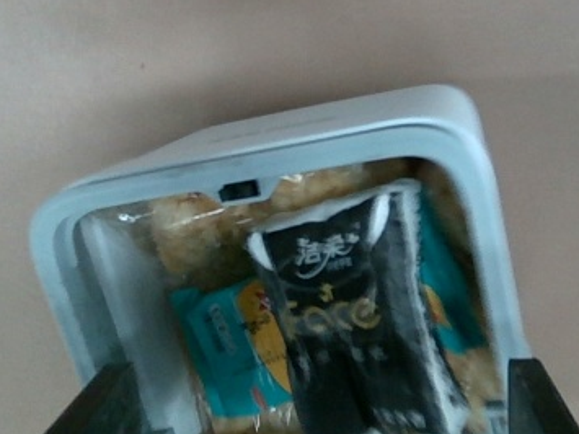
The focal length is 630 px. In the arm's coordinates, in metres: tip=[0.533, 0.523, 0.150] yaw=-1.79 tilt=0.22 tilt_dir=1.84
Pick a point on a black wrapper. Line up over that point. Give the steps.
Black wrapper: pixel (356, 318)
Going straight down, the gripper lands at: (350, 313)
Offset right in the image ~ 0.001 m
Offset up in the image ~ -0.002 m
Image right, in the arm's axes = (cos(yaw), sin(yaw)) = (cos(-1.79), sin(-1.79)) = (-0.217, -0.976)
Image up, in the arm's axes = (-sin(yaw), cos(yaw)) = (0.976, -0.217)
Move = offset right * image right + offset up * image up = 0.001 * (-0.217, -0.976) + (-0.002) * (0.976, -0.217) = (-0.002, -0.001) m
Target = tip + move = (0.533, 0.523) + (-0.002, -0.001) = (0.531, 0.522) m
Distance to move = sqrt((-0.002)**2 + (-0.001)**2) = 0.002 m
Lined up to begin with (within 0.02 m)? 0.002 < 0.02, so yes
